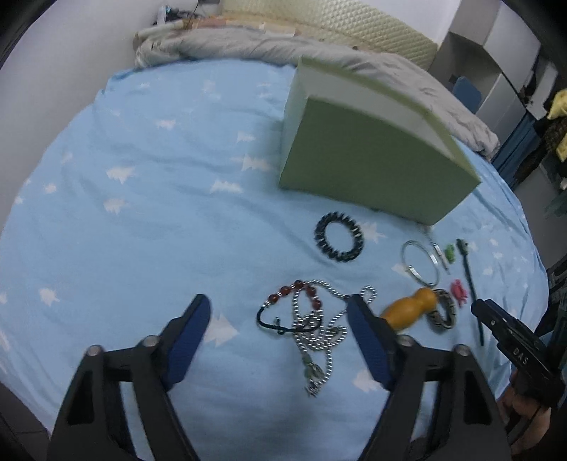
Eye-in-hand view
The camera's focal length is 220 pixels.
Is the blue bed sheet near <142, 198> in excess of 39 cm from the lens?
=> no
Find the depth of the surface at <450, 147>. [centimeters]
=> ~23.1 cm
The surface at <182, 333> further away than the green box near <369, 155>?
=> no
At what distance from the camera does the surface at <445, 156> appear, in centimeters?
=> ~16.7 cm
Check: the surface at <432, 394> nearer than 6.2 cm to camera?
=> no
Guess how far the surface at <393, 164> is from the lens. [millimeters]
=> ~191 mm
